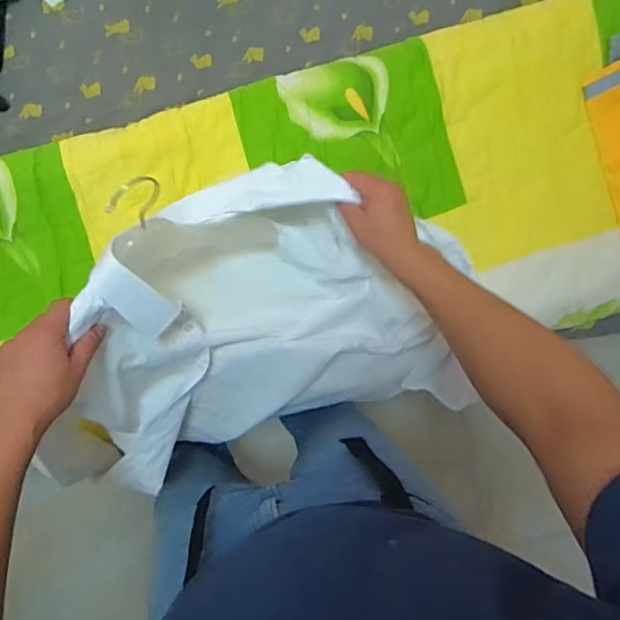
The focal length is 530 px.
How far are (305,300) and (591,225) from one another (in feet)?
1.53

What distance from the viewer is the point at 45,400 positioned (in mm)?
488

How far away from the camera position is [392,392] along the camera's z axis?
0.86 metres

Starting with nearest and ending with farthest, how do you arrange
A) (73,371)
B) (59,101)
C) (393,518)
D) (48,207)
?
(393,518), (73,371), (48,207), (59,101)

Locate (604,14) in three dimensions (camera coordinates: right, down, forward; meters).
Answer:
(0.453, -0.454, 0.789)

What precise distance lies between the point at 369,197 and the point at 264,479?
1.02 meters

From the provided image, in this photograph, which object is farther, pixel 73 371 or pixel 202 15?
pixel 202 15

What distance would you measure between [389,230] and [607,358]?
1770 mm

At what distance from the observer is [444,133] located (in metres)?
0.81

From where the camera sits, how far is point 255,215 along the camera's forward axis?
773 mm

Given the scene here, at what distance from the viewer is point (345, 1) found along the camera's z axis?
843 millimetres

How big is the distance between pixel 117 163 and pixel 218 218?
0.19 m

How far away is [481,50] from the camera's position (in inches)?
31.24

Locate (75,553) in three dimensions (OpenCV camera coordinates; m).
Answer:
(-0.731, 0.748, 1.742)

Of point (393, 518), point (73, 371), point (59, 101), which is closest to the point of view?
point (393, 518)

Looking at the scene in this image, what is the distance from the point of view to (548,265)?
813 mm

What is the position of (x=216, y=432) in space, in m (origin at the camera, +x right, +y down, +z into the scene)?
(-0.145, 0.185, 0.849)

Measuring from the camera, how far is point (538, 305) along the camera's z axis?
81.3 centimetres

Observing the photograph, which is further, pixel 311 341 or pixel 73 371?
pixel 311 341

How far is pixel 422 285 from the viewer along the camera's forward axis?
1.864ft

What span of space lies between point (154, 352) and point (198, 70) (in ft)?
1.57

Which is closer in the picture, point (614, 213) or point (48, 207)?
point (48, 207)

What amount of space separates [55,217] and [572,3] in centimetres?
84.3
